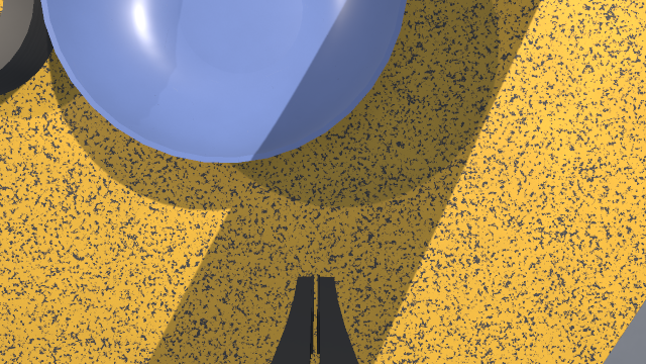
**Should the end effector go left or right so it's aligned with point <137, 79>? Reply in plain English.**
Compared with the jaws, point <137, 79> is off to the left.

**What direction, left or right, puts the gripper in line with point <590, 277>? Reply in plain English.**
The lateral correction needed for point <590, 277> is to the right.

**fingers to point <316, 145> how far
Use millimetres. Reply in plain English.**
Measured at the fingertips, my distance to point <316, 145> is 146 millimetres.

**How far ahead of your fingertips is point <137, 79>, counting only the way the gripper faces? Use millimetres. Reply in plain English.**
Along where the gripper points, the separation between its tips and point <137, 79> is 140 millimetres.

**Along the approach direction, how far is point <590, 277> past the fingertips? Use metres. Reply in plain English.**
The axial distance from the jaws to point <590, 277> is 0.118 metres.

